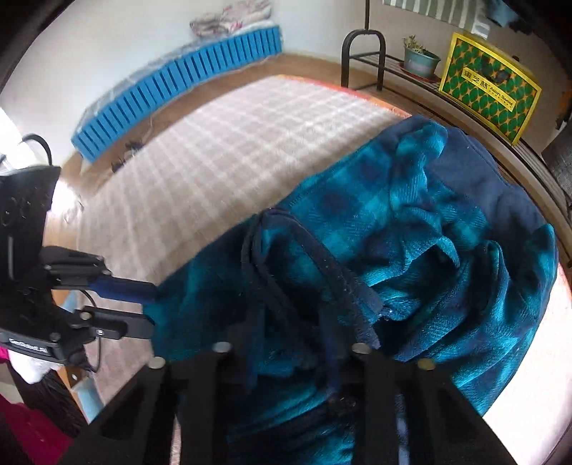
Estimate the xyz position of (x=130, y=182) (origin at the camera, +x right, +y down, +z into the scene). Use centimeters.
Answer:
(-33.1, -13.5, 35.7)

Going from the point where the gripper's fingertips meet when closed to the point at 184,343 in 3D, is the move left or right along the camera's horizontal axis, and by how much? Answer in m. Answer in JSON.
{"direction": "left", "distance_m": 0.074}

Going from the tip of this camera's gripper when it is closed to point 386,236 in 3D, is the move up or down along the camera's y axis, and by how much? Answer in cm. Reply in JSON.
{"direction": "up", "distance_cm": 4.6}

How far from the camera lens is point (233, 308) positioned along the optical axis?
14.2cm

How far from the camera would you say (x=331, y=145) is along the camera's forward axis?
0.989ft

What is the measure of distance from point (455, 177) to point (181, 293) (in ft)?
1.129

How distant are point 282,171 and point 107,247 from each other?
1.103ft

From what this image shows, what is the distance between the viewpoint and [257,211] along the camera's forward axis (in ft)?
0.875

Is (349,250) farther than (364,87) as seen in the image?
No

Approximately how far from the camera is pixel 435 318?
5.30 inches

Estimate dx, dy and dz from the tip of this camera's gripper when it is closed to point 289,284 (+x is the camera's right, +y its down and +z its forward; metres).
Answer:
(-0.001, -0.011, 0.026)

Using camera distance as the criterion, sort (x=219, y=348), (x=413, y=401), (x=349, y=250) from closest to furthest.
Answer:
(x=413, y=401) → (x=219, y=348) → (x=349, y=250)

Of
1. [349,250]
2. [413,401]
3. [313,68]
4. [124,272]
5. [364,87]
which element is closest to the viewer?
[413,401]

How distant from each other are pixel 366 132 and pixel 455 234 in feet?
0.703

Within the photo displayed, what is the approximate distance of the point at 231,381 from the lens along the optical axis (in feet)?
0.207

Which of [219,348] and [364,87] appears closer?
[219,348]

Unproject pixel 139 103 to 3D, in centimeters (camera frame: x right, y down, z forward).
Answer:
(-105.7, -101.4, 102.8)

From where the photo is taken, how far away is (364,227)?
0.184 metres

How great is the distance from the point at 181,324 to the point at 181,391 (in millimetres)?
86

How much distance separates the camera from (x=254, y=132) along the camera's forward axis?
0.352m

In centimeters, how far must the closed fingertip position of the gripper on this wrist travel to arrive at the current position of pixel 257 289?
2.4

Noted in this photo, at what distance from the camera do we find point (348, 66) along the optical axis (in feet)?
2.215

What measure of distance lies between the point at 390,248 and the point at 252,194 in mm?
186

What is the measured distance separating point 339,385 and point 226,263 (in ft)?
0.389

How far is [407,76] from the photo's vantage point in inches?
21.95

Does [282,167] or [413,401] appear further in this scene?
[282,167]

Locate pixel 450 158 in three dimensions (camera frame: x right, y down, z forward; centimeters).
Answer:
(23.3, -12.9, 23.7)
